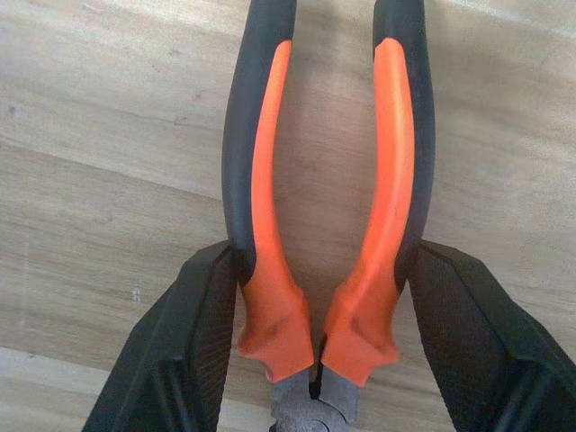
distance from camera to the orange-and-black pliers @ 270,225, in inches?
It's 3.3 in away.

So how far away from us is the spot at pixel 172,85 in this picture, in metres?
0.103 m.

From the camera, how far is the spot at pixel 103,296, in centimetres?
It's about 11.0 cm away.

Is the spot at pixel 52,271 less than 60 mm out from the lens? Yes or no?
no

